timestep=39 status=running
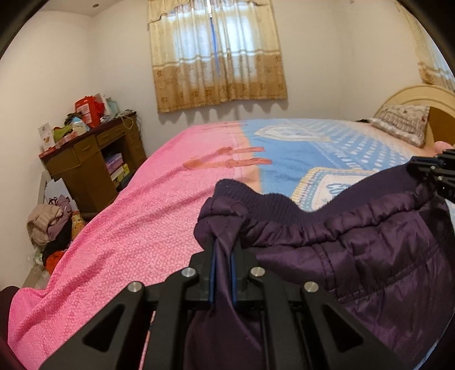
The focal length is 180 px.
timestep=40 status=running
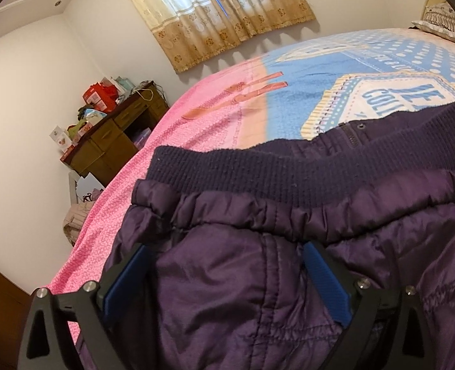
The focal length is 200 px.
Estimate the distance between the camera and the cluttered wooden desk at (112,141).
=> 126.9 cm
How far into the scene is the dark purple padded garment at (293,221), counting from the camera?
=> 11.6 cm
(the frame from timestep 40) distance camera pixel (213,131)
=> 31.4 cm
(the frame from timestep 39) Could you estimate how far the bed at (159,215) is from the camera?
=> 30.9 cm
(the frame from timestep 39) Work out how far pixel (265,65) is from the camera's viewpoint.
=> 146.6 cm
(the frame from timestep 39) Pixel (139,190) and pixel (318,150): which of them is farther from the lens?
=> pixel (318,150)
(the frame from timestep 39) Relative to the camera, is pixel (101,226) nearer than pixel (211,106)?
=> yes
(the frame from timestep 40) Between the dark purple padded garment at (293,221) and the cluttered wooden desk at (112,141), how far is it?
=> 151.4 cm
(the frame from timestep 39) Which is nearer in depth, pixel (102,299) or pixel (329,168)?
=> pixel (102,299)
